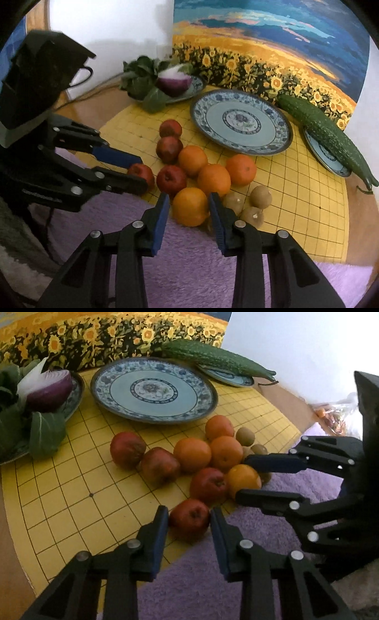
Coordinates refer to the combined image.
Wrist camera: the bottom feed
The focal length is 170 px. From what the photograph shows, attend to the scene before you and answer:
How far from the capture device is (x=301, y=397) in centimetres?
48.0

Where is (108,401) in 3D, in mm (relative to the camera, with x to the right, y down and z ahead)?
(-95, -75, 175)

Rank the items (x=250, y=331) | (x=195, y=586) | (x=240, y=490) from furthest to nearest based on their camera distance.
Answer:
(x=250, y=331)
(x=240, y=490)
(x=195, y=586)

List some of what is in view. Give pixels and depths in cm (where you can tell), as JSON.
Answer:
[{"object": "sunflower painting", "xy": [105, 329]}, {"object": "yellow grid board", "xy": [63, 500], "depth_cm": 11.2}, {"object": "red onion", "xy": [46, 389]}, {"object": "large empty blue patterned plate", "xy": [154, 389], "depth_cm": 22.1}]

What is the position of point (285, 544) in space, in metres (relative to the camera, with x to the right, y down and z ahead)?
(0.098, 0.080, 0.142)

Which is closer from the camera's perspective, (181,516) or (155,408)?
(181,516)

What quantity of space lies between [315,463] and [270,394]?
320 millimetres

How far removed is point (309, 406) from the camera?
490 mm

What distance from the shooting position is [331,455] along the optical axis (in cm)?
11.8

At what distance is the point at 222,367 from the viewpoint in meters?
0.297

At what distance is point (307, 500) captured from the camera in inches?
4.13

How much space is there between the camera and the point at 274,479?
0.188 metres

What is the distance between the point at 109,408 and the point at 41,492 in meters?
0.109

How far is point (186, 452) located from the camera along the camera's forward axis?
0.146 m

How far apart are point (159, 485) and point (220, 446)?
66mm

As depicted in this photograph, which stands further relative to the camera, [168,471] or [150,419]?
[150,419]

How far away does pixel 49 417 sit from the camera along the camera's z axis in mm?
114

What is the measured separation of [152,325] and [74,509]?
0.325m
